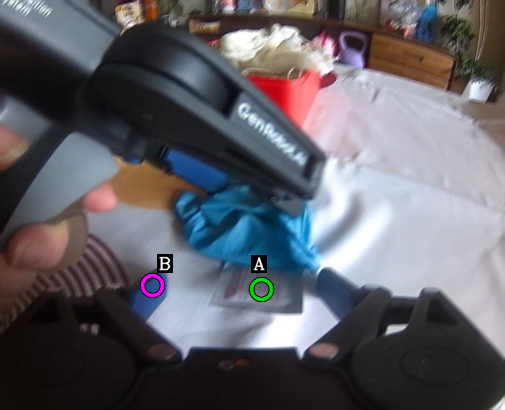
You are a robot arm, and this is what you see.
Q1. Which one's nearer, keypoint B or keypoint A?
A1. Keypoint B is closest.

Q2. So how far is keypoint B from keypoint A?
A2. I get 6.0 centimeters.

